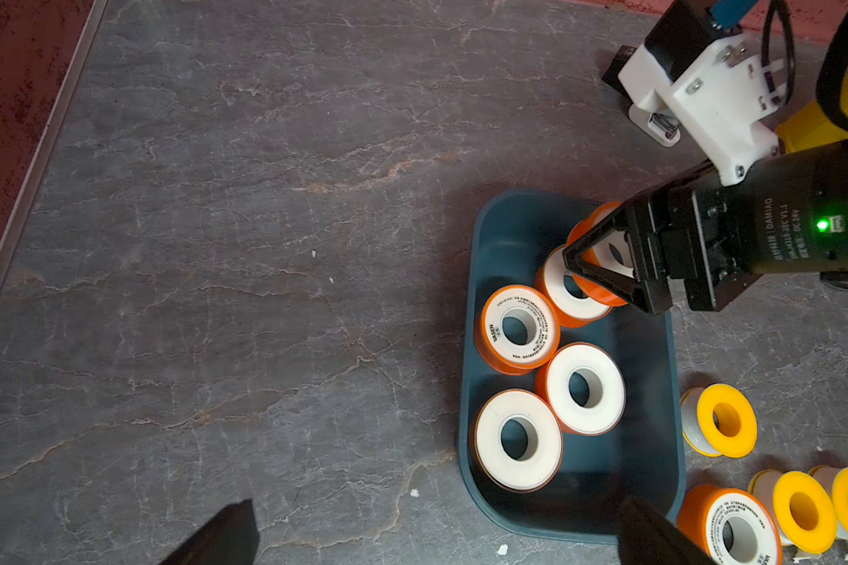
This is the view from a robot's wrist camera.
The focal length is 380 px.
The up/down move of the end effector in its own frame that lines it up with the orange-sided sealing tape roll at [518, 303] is 59 mm down.
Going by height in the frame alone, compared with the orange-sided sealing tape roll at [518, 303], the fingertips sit lower.
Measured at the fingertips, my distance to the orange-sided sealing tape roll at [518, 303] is 252 mm.
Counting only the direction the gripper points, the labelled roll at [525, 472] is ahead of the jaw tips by 138 mm.
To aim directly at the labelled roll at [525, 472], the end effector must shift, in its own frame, down.
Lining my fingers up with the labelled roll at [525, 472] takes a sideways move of 69 mm to the right.
